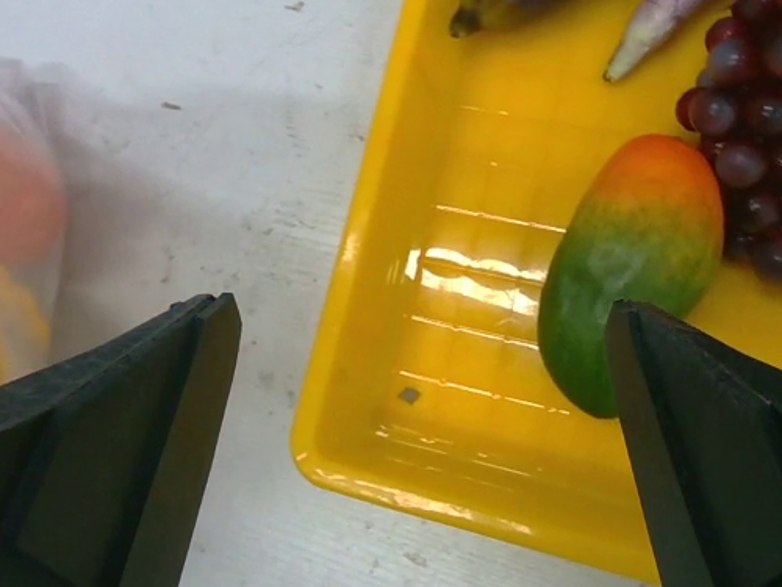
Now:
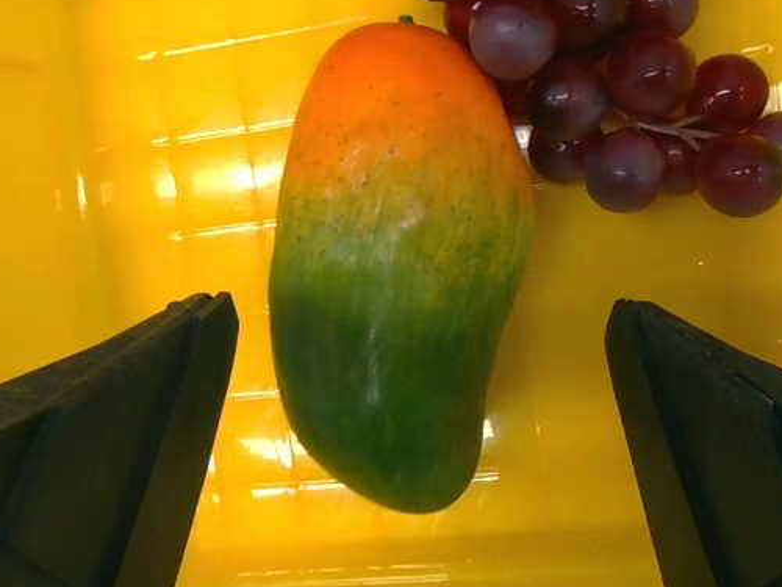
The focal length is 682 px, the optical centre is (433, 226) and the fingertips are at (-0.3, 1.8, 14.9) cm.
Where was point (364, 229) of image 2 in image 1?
[635, 232]
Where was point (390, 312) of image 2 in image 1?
[635, 279]
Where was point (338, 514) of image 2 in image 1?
[519, 417]
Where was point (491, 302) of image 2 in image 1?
[688, 298]
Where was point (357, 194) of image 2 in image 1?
[636, 213]
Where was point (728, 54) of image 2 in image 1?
out of view
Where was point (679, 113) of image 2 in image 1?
out of view
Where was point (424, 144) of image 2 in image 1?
[682, 200]
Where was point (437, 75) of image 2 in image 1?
[695, 169]
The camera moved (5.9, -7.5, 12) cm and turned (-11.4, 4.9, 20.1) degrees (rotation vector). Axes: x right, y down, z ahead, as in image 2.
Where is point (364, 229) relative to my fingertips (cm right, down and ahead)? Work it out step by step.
Same point in image 1: (635, 232)
Lens distortion: small
Without the rotation = (635, 232) rotated by (11.4, -4.9, -20.1) degrees = (545, 38)
Shift in y = 38 - 229 = -191 px
Pixels from centre = 38 - 226 = -188 px
Depth = (focal length * move down - pixels from centre * move ahead) / shift = (682 * (-7.5) - (-188) * 12) / (-191) = (-5115 - (-2256)) / (-191) = -2859 / (-191) = 15.0 cm
Right of the camera = (x - centre x) * depth / focal length = (364 - 433) * 15.0 / 682 = -1.5 cm
Down from the camera = (y - centre y) * depth / focal length = (229 - 226) * 15.0 / 682 = 0.1 cm
From the fingertips = (right, down, depth) - fingertips = (-1.5, 0.1, 15.0) - (-0.3, 1.8, 14.9) = (-1.2, -1.7, 0.1) cm
Between the fingers? maybe
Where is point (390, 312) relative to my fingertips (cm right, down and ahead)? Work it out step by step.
Same point in image 1: (635, 279)
Lens distortion: small
Without the rotation = (635, 279) rotated by (11.4, -4.9, -20.1) degrees = (559, 83)
Shift in y = 83 - 312 = -229 px
Pixels from centre = 83 - 226 = -143 px
Depth = (focal length * move down - pixels from centre * move ahead) / shift = (682 * (-7.5) - (-143) * 12) / (-229) = (-5115 - (-1716)) / (-229) = -3399 / (-229) = 14.8 cm
Right of the camera = (x - centre x) * depth / focal length = (390 - 433) * 14.8 / 682 = -0.9 cm
Down from the camera = (y - centre y) * depth / focal length = (312 - 226) * 14.8 / 682 = 1.9 cm
From the fingertips = (right, down, depth) - fingertips = (-0.9, 1.9, 14.8) - (-0.3, 1.8, 14.9) = (-0.6, 0.1, -0.1) cm
Between the fingers? yes
